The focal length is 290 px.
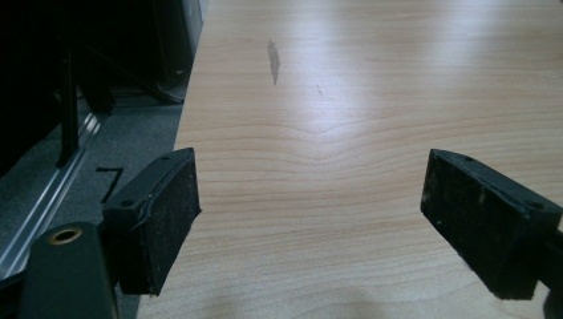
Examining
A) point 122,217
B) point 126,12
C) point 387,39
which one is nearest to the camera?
point 122,217

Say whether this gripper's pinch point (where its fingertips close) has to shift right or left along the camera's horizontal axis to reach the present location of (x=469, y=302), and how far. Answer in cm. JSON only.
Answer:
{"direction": "right", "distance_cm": 7.4}

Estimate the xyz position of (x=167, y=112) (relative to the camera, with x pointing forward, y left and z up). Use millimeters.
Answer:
(1244, 492, 205)

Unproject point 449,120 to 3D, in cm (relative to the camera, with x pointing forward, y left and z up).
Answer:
(22.0, -12.9, 3.0)

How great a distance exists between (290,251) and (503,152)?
0.544 ft

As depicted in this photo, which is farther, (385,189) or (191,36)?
(191,36)

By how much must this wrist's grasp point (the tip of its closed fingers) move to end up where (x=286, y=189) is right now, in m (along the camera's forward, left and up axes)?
(0.057, 0.007, -0.010)

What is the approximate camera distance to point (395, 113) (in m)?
0.224

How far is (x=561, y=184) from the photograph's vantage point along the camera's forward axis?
177 mm

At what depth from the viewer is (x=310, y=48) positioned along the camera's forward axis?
0.992ft

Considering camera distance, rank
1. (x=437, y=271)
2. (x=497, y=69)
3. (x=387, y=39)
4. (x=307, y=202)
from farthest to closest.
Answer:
(x=387, y=39)
(x=497, y=69)
(x=307, y=202)
(x=437, y=271)

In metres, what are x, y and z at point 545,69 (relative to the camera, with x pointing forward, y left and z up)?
(0.282, -0.259, 0.089)

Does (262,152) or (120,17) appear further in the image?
(120,17)

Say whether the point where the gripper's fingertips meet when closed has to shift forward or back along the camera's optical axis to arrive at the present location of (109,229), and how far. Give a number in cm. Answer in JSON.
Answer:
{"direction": "back", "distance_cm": 4.5}

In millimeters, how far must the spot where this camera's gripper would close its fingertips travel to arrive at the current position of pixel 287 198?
54

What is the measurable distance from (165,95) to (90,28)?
13.98 inches

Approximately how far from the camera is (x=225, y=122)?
21.3 cm

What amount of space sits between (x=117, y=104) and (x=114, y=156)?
0.357m

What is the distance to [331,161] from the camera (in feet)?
0.613

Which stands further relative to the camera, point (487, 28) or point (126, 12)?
point (126, 12)

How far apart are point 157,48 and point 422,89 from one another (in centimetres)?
120.9

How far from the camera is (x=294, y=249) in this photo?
0.471ft

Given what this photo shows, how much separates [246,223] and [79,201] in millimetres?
984

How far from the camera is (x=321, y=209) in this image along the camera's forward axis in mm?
161

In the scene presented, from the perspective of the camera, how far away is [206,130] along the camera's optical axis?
0.206 m

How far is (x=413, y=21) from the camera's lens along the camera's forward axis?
0.363m

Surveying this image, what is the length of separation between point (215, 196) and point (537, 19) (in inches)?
18.69
